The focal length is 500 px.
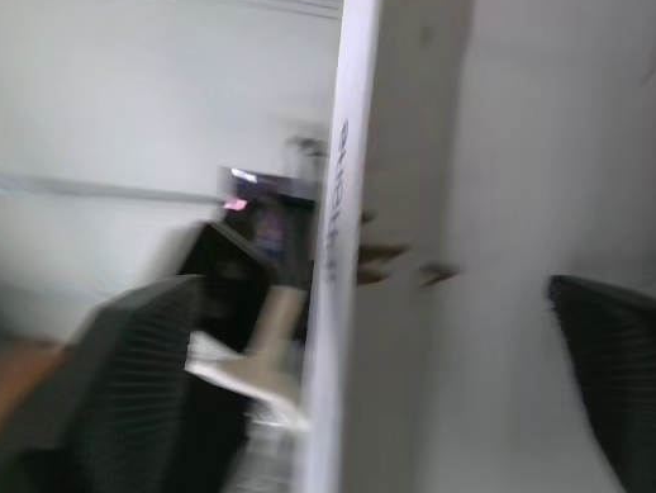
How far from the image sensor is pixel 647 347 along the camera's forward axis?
0.073 meters

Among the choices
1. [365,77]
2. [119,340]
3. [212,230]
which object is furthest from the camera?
[212,230]

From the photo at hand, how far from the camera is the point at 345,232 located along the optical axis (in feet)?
0.309

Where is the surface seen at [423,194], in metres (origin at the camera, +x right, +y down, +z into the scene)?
(0.019, -0.011, 0.102)

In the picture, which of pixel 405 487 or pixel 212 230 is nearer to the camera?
pixel 405 487

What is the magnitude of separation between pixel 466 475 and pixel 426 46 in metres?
0.088

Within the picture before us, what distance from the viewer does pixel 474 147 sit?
0.337 ft

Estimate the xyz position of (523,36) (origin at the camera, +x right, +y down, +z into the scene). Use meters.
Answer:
(0.040, -0.043, 0.100)

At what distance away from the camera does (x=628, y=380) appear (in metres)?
0.078

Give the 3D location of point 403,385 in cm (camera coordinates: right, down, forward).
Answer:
(1.6, 2.9, 10.3)

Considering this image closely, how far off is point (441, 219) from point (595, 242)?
0.034 m

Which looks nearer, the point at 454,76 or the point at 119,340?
the point at 119,340

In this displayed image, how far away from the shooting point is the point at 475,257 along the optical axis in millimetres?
105

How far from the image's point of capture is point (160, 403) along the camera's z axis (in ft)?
0.268

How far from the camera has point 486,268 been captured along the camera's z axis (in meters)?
0.105

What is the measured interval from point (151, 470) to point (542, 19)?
0.359 ft

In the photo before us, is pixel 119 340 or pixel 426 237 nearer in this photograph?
pixel 119 340

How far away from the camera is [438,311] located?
0.342 ft

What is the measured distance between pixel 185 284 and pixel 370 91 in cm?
5.0

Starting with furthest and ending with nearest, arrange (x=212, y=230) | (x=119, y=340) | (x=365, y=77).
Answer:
1. (x=212, y=230)
2. (x=365, y=77)
3. (x=119, y=340)

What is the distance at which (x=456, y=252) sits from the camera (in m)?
0.104

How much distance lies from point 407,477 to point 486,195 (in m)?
0.061
